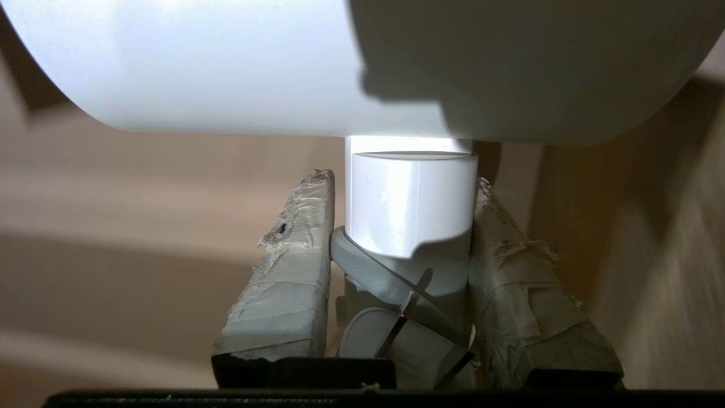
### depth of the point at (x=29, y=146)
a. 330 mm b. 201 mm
a

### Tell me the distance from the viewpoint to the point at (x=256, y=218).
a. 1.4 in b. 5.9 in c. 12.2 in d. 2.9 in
c

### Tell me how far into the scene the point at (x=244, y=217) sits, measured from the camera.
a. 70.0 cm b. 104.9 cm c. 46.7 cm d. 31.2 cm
d

